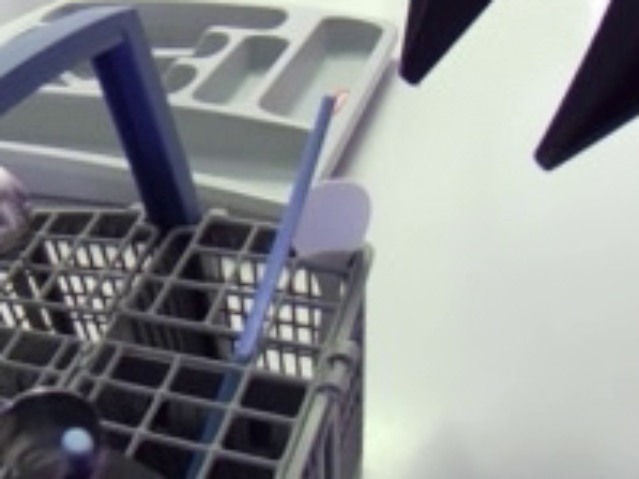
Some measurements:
is the point at (415, 33) closer than 20 in to the camera Answer: yep
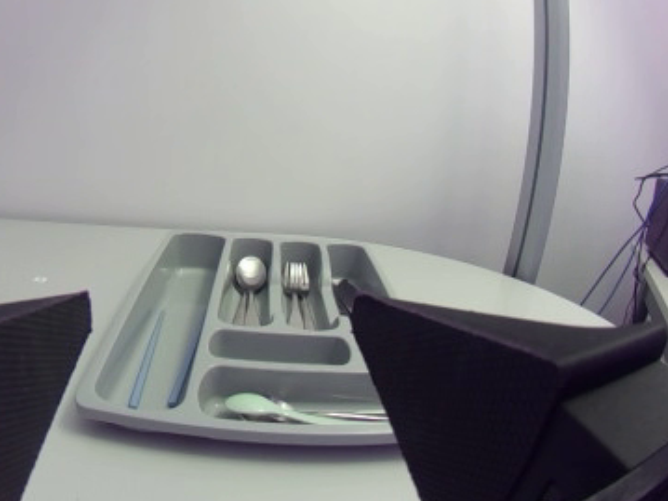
is the point at (272, 8) closer than 60 in to the camera Answer: yep
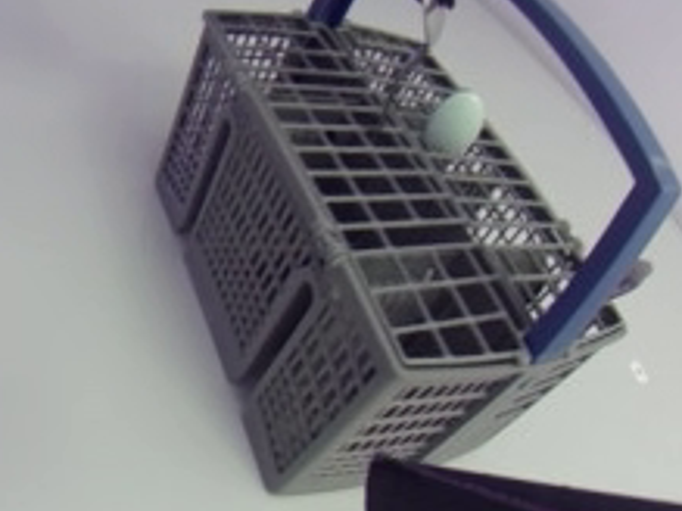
is the point at (98, 384) closer than 9 in to the camera Answer: nope
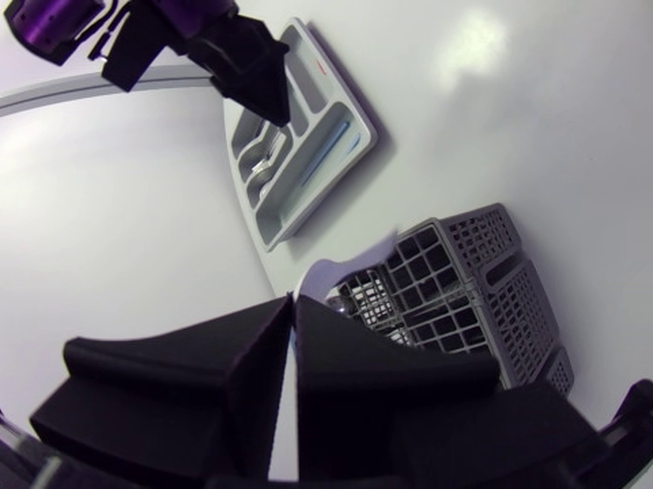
is the point at (527, 173) closer than 6.8 in to the camera Answer: nope
